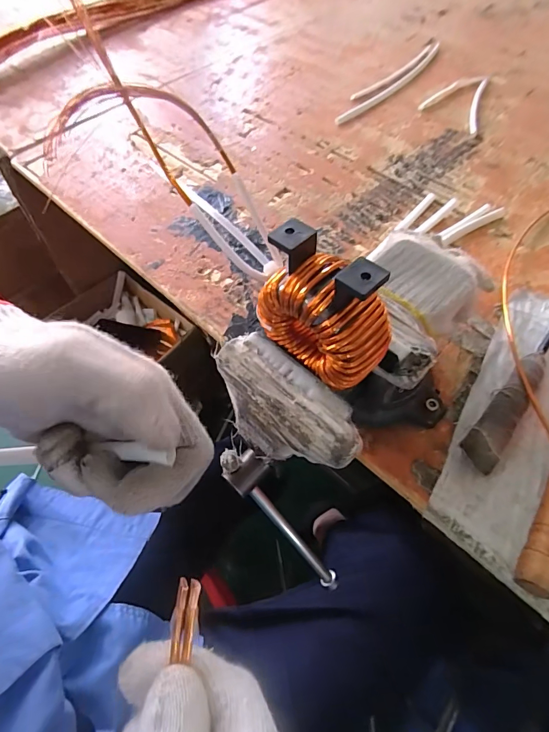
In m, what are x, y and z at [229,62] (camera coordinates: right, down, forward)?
(-0.082, -0.555, 0.739)

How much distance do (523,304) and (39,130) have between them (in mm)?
736

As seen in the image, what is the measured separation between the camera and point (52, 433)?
22.0cm

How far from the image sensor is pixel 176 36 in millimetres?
823

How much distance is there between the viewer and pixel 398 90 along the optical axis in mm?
667

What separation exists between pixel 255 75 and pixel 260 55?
74 mm

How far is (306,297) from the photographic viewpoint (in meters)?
0.208

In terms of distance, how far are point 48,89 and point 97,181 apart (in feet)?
1.008

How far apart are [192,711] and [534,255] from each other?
52.2 cm

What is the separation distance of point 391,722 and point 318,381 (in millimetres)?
958

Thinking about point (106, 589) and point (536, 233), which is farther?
point (536, 233)

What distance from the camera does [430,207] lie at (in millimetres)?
511

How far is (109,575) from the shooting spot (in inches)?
16.21

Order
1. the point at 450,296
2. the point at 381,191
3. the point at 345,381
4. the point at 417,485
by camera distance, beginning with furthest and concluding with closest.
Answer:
the point at 381,191, the point at 417,485, the point at 450,296, the point at 345,381

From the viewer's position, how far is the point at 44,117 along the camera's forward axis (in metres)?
0.660

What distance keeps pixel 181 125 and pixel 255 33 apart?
0.353 metres

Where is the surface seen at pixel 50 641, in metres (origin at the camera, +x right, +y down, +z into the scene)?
(-0.161, 0.197, 0.289)

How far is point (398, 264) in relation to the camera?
0.310 meters

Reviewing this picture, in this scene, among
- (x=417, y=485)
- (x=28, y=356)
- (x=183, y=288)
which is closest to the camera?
(x=28, y=356)

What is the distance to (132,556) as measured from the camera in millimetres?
439

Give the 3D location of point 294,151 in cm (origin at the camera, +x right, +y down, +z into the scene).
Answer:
(2.8, -31.2, 58.6)

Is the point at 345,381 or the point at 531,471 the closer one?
the point at 345,381

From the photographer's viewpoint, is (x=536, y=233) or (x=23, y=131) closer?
(x=536, y=233)
